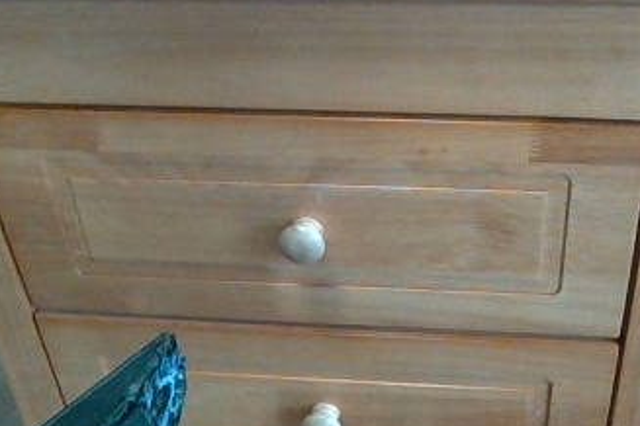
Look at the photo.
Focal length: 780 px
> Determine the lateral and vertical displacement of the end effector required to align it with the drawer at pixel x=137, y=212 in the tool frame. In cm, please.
left: 17, down: 17
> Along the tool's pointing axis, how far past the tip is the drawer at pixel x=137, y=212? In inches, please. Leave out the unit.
12
